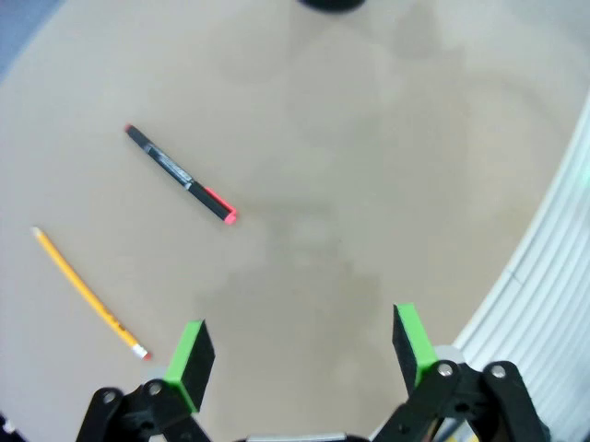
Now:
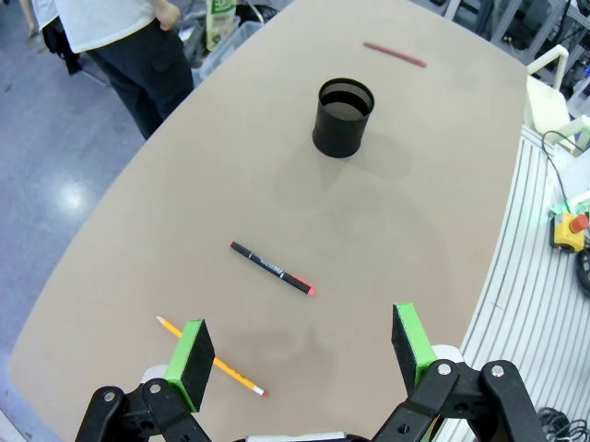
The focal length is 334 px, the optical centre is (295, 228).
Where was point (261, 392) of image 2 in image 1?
[143, 353]
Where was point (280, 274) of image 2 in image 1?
[187, 184]
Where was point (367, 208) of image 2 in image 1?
[353, 93]
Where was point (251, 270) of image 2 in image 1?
[148, 170]
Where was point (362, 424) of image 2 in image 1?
[283, 424]
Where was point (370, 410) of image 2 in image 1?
[296, 409]
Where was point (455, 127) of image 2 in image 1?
[513, 14]
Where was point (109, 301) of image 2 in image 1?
out of view
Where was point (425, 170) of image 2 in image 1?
[460, 57]
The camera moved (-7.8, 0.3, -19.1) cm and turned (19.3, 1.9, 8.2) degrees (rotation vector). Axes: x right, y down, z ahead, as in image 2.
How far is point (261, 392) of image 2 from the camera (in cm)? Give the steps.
Same point in image 1: (143, 353)
Lens distortion: too large to triangulate
Depth by eye: about 39.9 cm
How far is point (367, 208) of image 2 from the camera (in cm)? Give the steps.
Same point in image 1: (353, 93)
Lens distortion: too large to triangulate
Depth by eye: about 50.1 cm
